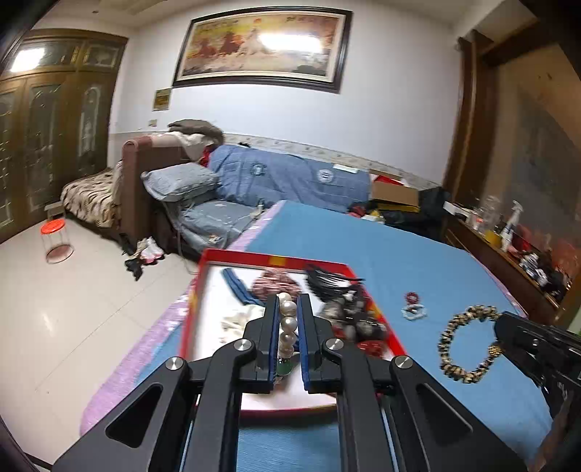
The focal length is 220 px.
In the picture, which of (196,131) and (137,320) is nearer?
(137,320)

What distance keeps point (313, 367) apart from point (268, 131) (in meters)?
2.29

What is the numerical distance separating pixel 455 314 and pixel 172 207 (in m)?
1.74

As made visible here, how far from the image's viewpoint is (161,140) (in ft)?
4.74

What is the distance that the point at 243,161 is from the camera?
1.91 meters

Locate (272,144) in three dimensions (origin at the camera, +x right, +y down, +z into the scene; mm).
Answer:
(-161, -973, 2057)

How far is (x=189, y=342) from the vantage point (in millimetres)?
227

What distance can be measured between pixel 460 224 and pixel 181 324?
1542 millimetres

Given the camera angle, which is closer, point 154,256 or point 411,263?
point 411,263

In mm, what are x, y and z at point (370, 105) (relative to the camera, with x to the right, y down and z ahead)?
(748, -1273, 1684)

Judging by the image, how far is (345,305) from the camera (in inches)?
11.25

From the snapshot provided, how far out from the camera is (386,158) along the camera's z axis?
1.85m

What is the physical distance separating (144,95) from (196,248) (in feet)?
8.56

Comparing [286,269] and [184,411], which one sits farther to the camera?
[286,269]

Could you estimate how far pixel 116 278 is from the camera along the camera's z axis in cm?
132.2

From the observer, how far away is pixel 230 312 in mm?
282

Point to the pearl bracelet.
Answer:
(287, 327)

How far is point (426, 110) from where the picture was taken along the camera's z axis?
5.008ft
